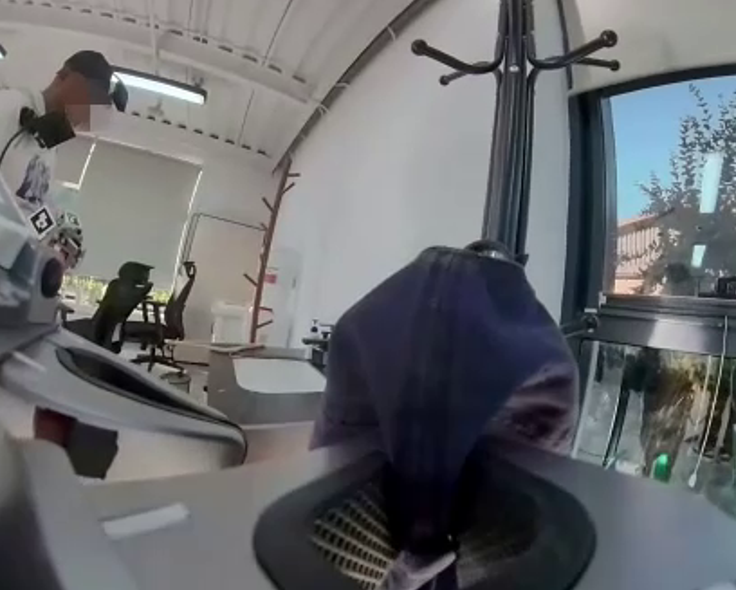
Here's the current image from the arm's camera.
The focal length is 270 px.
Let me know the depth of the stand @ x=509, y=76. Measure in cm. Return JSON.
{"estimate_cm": 24.8}
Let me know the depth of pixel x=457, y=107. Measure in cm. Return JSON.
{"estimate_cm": 72.9}
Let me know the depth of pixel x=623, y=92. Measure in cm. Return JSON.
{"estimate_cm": 48.7}
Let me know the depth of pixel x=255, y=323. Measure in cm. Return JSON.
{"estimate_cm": 136.5}
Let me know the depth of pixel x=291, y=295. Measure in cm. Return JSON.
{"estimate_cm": 176.7}
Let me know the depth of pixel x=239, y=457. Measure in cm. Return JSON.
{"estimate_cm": 11.7}
